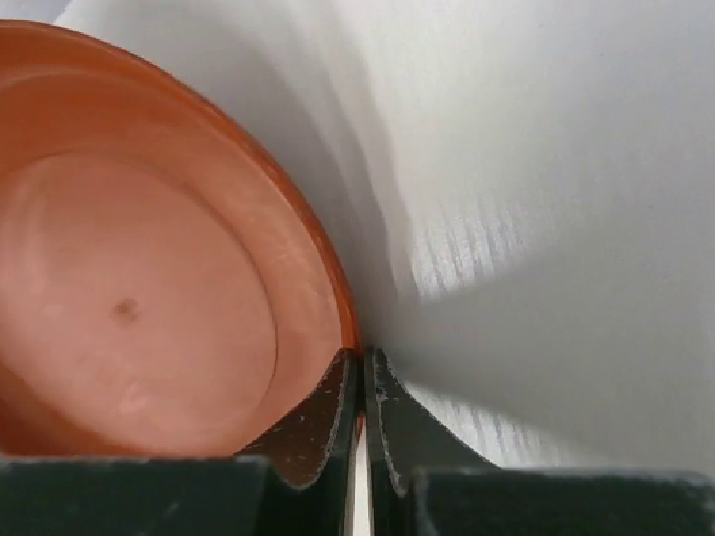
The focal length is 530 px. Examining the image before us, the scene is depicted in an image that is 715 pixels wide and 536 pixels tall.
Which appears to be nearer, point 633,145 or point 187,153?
point 633,145

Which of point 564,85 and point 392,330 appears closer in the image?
point 564,85

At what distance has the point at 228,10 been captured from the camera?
5.59 inches

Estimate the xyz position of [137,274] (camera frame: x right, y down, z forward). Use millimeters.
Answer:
(-72, 2, 175)

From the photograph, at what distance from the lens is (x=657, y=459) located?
0.339ft

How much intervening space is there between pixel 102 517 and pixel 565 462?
0.109 metres

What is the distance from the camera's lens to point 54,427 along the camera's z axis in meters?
0.204

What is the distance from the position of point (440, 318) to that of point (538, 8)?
6.9 cm

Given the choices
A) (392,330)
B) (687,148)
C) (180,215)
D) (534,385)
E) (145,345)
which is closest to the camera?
(687,148)

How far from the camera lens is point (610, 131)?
0.298 ft

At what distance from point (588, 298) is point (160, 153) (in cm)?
12.1

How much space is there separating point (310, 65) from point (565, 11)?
0.203ft

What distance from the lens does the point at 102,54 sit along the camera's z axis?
0.142 m

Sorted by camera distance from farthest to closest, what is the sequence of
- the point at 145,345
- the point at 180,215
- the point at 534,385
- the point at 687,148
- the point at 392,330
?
the point at 145,345, the point at 180,215, the point at 392,330, the point at 534,385, the point at 687,148

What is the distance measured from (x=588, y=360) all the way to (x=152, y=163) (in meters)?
0.129

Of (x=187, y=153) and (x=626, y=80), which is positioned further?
(x=187, y=153)

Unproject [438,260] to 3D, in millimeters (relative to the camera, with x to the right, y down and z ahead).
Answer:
(19, -2, 123)

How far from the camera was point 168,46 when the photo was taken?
0.534 feet

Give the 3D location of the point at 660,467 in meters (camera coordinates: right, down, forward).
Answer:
(0.062, 0.041, 0.104)

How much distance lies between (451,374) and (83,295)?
0.436 feet

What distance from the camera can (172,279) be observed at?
169 mm

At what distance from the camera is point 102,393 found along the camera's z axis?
0.647 ft

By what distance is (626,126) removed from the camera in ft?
0.293
